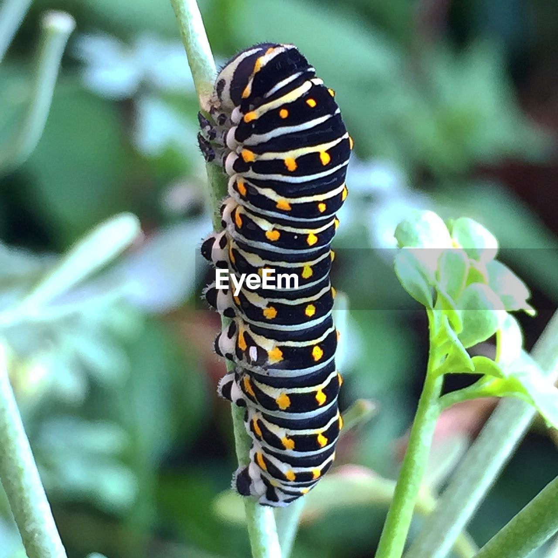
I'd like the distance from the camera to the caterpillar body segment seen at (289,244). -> ~11.6 centimeters
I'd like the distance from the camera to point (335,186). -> ~11.7 centimeters
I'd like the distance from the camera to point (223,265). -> ~11.9 centimeters
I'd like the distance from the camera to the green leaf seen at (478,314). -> ~8.7 centimeters
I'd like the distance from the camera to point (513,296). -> ~8.8 centimeters
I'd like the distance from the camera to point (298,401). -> ~11.8 centimeters
